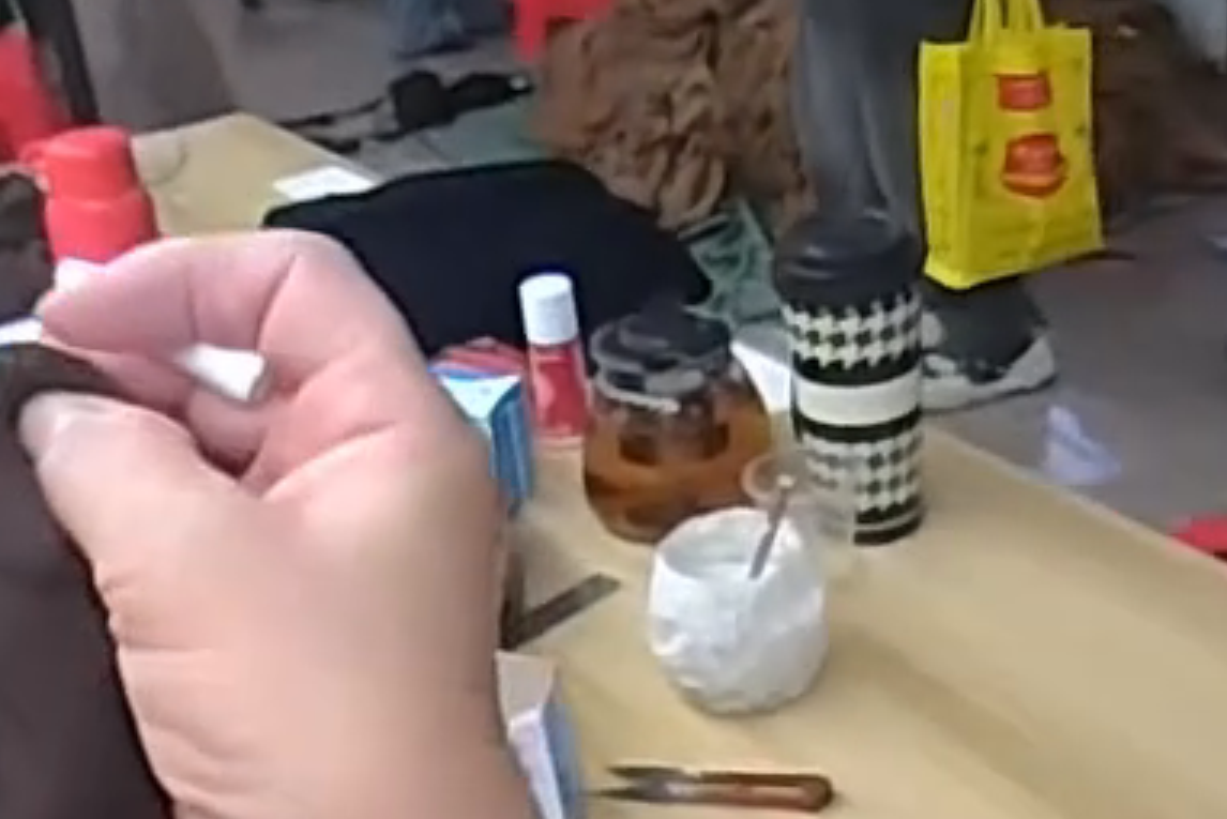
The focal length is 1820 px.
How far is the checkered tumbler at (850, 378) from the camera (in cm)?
107.8
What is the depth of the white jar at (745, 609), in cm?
95.9
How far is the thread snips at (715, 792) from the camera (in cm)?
89.6
